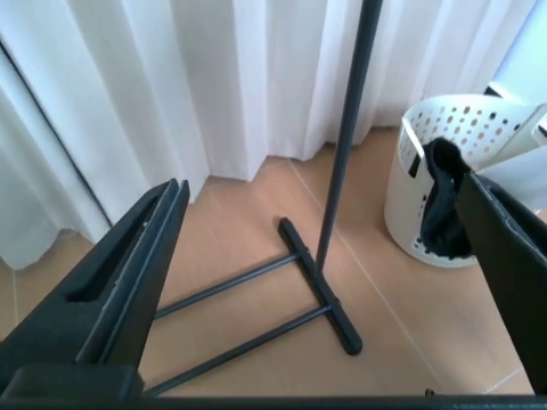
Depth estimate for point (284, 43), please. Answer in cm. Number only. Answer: 91.9
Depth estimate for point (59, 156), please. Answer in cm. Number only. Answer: 79.6
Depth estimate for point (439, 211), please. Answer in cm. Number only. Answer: 71.0
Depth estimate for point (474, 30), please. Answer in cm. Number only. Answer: 112.0
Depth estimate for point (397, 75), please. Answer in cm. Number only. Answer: 115.9
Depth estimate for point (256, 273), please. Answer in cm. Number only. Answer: 98.8
